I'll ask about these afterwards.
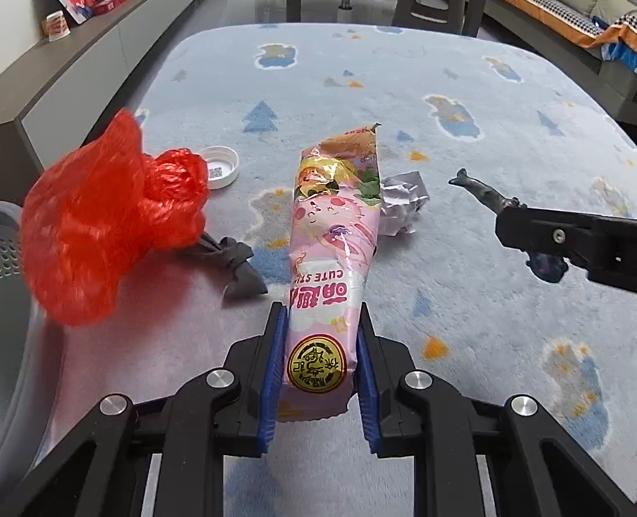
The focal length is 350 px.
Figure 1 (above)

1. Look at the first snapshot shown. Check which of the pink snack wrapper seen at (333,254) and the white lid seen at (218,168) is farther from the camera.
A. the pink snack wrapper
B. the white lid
B. the white lid
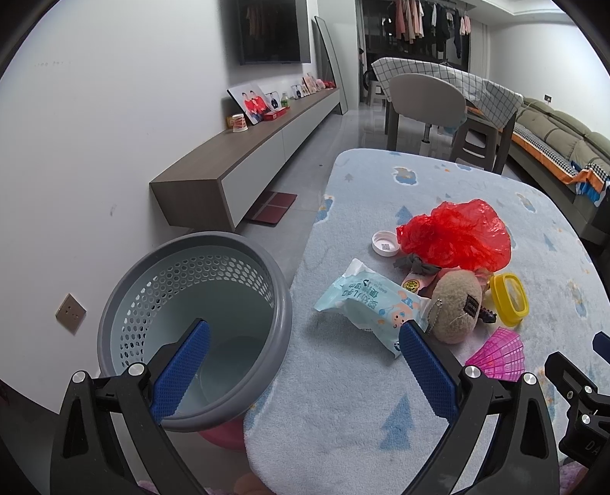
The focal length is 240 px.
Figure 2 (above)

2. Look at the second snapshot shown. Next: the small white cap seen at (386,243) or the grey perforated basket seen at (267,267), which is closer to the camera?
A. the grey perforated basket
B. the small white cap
A. the grey perforated basket
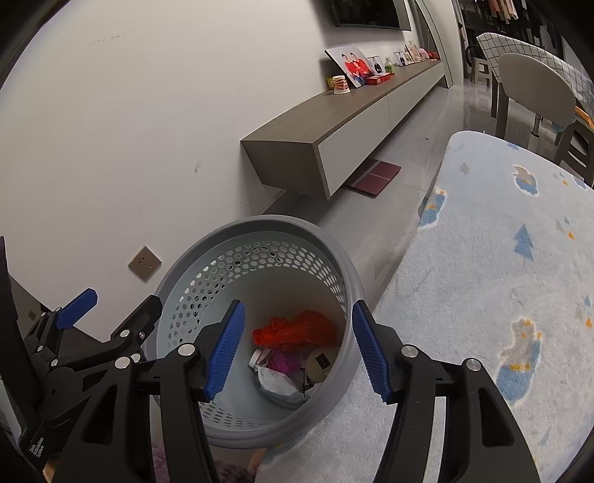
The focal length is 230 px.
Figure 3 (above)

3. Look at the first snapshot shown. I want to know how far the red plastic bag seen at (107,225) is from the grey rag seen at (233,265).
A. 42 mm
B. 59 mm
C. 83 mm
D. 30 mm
C. 83 mm
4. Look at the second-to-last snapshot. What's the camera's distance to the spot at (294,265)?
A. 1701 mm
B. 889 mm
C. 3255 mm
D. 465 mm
B. 889 mm
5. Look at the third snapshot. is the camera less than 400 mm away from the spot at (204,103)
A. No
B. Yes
A. No
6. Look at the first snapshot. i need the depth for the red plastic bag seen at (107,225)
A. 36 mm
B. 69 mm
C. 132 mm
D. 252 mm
C. 132 mm
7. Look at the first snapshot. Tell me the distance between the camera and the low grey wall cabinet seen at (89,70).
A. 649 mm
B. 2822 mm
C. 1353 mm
A. 649 mm
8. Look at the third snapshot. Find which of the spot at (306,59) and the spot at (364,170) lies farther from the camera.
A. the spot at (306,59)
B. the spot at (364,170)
B. the spot at (364,170)
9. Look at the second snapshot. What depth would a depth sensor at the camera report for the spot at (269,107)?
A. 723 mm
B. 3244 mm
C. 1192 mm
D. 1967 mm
C. 1192 mm
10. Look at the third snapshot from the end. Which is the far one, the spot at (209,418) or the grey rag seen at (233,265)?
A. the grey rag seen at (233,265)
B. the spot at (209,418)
A. the grey rag seen at (233,265)
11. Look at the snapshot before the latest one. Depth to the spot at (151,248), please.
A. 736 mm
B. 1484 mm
A. 736 mm
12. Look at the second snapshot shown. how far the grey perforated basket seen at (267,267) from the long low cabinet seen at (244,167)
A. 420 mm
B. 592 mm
B. 592 mm
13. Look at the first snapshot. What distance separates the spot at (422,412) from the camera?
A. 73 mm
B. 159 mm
A. 73 mm
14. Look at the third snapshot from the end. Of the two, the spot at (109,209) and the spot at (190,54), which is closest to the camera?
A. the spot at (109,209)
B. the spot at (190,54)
A. the spot at (109,209)
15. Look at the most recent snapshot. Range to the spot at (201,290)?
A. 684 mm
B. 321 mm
B. 321 mm
